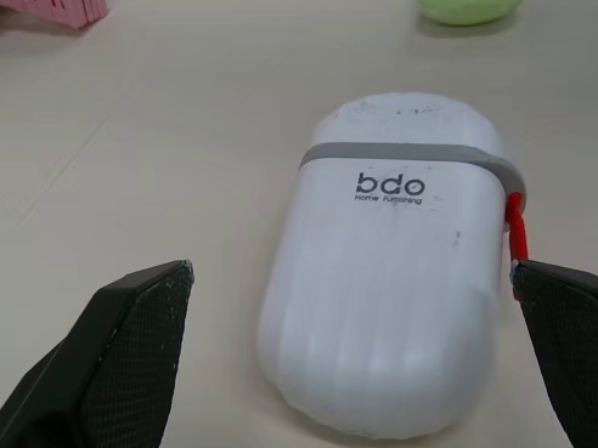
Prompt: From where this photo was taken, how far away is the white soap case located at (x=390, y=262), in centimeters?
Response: That's 12.6 cm.

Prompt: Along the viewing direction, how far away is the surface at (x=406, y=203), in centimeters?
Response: I'd estimate 13.5 cm.

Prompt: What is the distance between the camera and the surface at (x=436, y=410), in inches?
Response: Close to 4.4 in.

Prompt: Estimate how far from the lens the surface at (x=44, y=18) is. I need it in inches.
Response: Depth: 14.1 in.

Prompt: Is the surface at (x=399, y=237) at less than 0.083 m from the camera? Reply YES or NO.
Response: NO.

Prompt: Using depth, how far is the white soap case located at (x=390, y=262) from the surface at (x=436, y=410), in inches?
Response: Roughly 1.5 in.

